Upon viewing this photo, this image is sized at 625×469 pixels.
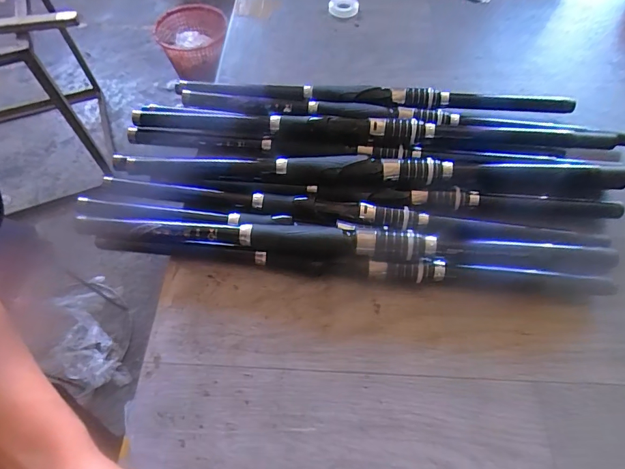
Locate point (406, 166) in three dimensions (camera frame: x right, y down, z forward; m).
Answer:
(0.101, -0.073, 0.430)

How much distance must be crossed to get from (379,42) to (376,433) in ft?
1.69

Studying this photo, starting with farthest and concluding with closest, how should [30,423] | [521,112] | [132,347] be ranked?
[132,347], [521,112], [30,423]

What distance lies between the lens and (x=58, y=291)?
1.21 m

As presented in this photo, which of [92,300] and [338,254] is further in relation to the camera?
[92,300]

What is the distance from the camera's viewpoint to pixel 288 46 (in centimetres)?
61.3

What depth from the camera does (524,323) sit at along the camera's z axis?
39.2 cm

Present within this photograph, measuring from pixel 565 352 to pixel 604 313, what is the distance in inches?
2.36

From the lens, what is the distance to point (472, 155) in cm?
47.0

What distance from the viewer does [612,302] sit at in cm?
39.9

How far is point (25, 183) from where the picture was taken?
142.3cm

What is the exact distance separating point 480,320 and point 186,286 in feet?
0.97

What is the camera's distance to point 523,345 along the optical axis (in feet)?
1.26

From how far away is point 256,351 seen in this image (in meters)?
0.38

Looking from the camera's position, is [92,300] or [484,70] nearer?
[484,70]

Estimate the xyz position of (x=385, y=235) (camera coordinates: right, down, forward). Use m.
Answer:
(0.070, 0.001, 0.383)

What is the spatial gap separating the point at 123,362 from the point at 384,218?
3.280 ft

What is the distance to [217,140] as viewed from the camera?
483 millimetres

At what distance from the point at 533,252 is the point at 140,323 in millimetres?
1096

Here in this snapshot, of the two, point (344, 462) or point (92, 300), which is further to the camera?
point (92, 300)

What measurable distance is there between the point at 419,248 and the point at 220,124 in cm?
28.3

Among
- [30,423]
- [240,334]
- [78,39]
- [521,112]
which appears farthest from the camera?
[78,39]

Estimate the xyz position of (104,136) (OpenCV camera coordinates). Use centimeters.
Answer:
(-76.5, -35.9, 146.8)
